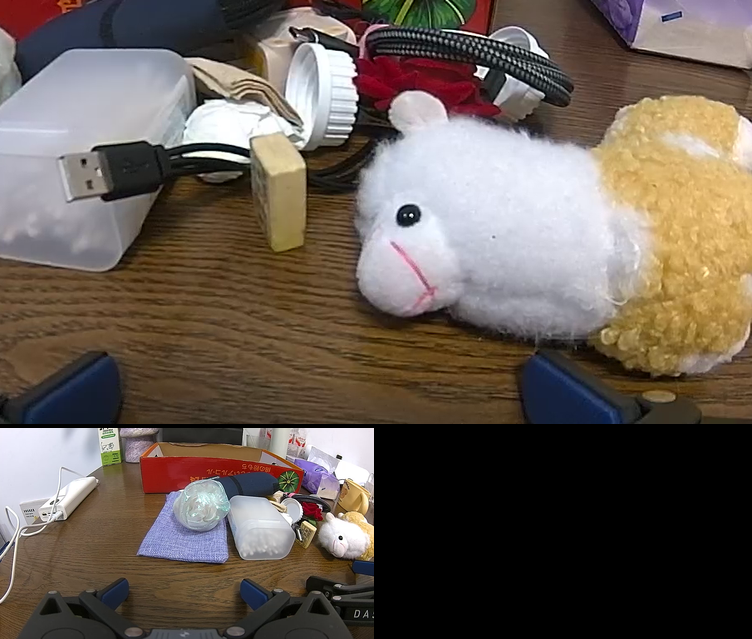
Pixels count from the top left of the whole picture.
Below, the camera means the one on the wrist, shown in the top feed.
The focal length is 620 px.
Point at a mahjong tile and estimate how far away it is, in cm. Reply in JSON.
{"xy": [277, 190], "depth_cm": 18.2}
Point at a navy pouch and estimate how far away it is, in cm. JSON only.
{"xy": [157, 11], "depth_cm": 23.4}
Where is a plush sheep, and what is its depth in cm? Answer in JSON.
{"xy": [563, 244], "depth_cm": 13.8}
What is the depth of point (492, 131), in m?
0.164
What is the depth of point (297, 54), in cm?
23.4
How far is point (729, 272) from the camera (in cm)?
12.6
